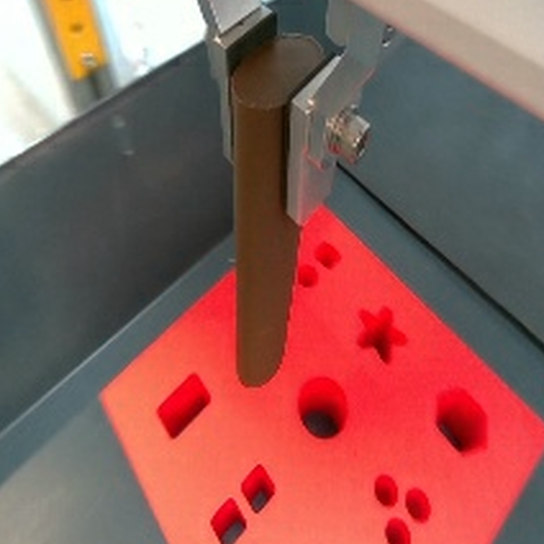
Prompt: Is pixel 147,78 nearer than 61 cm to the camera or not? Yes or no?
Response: yes

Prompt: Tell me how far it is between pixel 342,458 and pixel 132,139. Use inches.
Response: 9.8 in

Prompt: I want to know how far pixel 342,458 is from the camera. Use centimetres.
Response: 27.6 cm

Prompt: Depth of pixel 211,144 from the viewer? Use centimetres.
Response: 38.1 cm

